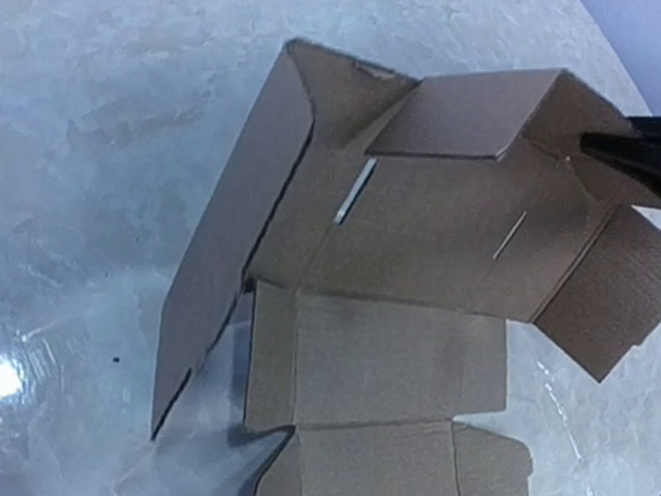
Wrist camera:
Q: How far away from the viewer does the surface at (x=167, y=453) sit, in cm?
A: I'd say 20.2 cm.
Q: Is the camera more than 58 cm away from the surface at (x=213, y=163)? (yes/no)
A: no
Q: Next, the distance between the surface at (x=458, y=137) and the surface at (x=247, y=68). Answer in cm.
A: About 18.6 cm apart.
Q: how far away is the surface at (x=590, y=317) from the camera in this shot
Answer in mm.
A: The camera is 285 mm from the surface at (x=590, y=317).
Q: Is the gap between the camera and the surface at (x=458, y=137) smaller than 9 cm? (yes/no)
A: no
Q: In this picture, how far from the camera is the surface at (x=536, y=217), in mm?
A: Roughly 253 mm.
